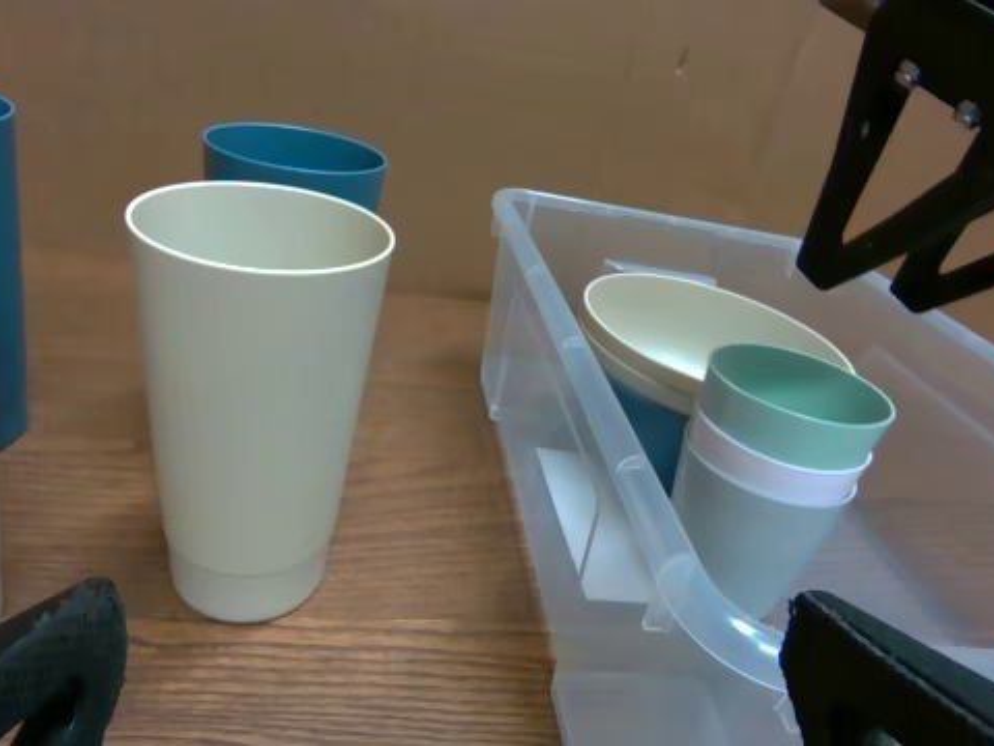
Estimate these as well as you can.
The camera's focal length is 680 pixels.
Would turning the camera left reduce the error in centring the blue cup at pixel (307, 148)?

Yes

If detections are sorted by top-left-origin y in descending order, which comes first, the blue cup or the cream tumbler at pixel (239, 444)?

The cream tumbler

If you faced the camera, which of your ears, right or left, would be farther from the blue cup?

Left

To keep clear of the cream tumbler, which way should the gripper head, left or right, from the camera's view?

Right

